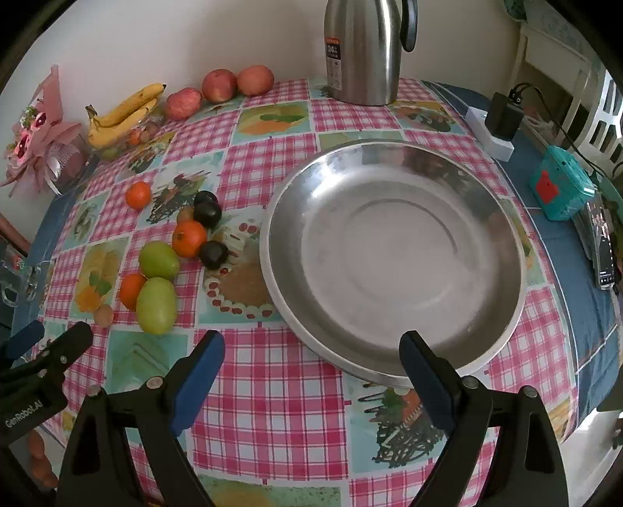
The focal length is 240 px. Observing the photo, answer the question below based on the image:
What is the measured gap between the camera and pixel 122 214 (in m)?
0.265

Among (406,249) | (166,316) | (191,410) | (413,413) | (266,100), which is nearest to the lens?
(191,410)

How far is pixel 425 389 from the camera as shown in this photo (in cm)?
7.7

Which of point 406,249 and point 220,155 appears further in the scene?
point 220,155

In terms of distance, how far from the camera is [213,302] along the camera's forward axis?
0.635 ft

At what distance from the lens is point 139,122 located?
0.312m

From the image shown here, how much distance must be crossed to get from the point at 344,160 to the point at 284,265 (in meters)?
0.126

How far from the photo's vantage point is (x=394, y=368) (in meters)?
0.136

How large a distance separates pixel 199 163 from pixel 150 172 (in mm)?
102

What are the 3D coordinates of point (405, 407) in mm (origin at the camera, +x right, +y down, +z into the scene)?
(68, 99, 140)

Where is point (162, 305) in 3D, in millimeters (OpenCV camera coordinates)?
(-120, 30, 165)

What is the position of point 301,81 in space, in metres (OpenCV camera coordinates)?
(-0.019, -0.386, 0.384)

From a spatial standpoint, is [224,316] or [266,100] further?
[266,100]

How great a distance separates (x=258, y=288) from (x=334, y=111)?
28.8 centimetres

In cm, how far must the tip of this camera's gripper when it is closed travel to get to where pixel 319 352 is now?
1.7

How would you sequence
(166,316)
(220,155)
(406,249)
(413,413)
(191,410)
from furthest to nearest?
1. (220,155)
2. (406,249)
3. (166,316)
4. (413,413)
5. (191,410)

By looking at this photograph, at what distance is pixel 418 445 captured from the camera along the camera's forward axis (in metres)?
0.124

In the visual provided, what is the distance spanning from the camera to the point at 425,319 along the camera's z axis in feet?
0.555

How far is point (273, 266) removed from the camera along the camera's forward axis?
0.556ft

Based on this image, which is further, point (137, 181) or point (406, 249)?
point (137, 181)

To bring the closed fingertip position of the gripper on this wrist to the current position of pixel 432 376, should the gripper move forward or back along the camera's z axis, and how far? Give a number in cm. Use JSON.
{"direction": "back", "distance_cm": 5.7}

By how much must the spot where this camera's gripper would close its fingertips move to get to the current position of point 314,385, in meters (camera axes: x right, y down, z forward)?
(0.002, 0.047, 0.027)

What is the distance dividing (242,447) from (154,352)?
0.378ft

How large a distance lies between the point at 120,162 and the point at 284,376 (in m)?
0.507

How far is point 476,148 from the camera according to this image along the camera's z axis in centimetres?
25.6

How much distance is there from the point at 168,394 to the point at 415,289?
0.181 m

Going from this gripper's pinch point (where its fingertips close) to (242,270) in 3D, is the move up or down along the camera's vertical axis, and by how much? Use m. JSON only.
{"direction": "up", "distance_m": 0.034}
